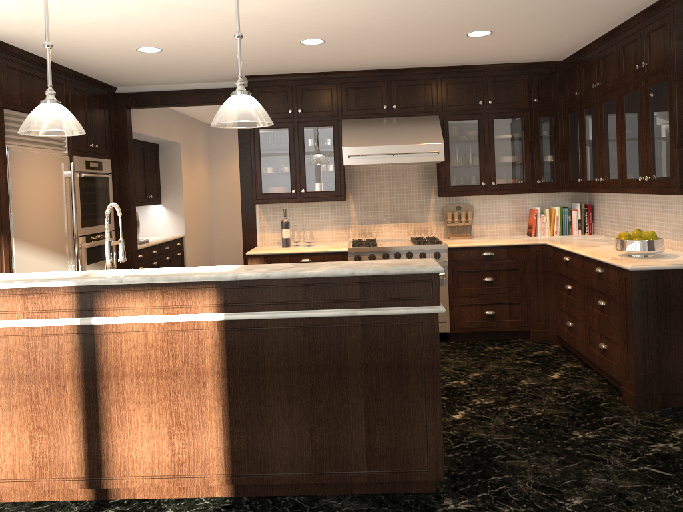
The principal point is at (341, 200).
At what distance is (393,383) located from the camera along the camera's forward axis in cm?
273

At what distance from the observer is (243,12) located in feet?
12.1

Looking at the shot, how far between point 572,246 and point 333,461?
2980mm

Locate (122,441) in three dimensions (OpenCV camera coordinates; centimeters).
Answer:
(-103, 114, 278)

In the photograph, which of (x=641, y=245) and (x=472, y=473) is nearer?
(x=472, y=473)

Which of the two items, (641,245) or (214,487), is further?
(641,245)

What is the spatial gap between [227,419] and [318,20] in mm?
2542

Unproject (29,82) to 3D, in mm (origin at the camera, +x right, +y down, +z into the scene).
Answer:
(-2383, -903, 4501)

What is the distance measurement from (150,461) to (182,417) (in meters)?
0.26

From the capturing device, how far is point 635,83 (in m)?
4.18

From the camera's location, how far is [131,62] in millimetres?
4939

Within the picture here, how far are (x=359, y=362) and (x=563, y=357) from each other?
9.17 feet

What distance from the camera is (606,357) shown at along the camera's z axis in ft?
13.6

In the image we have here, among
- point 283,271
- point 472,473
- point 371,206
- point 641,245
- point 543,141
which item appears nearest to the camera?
point 283,271

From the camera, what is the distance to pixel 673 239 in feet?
14.2

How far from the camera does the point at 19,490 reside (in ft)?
9.16

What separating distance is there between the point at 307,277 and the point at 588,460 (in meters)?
1.79

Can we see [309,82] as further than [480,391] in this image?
Yes

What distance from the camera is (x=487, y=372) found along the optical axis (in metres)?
4.54

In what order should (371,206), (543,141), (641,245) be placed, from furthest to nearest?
(371,206) → (543,141) → (641,245)

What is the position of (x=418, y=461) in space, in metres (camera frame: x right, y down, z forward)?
(0.36, 1.21, 2.74)

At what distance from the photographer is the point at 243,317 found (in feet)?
8.92

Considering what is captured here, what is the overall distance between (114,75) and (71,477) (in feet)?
12.2
